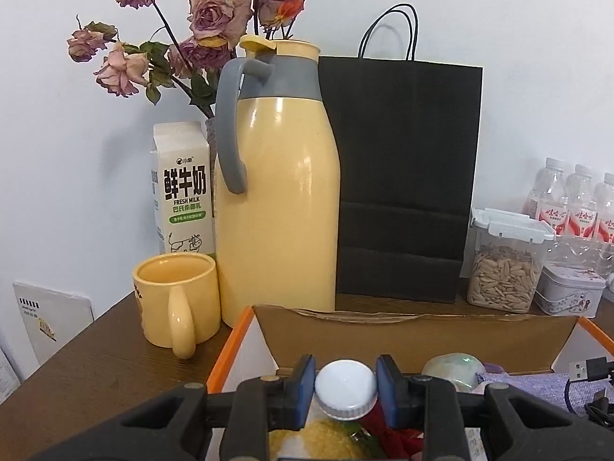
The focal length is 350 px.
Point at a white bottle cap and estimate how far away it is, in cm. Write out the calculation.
Location: (345, 395)
Edges: (346, 359), (346, 421)
Span in the image = 421 - 359 = 62 px
Actual span: about 2.4 cm
Distance = focal length * actual span / span in the image = 350 * 2.4 / 62 = 13.5 cm
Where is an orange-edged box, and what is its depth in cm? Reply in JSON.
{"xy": [228, 358], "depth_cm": 21.6}
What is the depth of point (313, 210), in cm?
34.3
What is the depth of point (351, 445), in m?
0.164
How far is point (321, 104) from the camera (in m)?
0.335
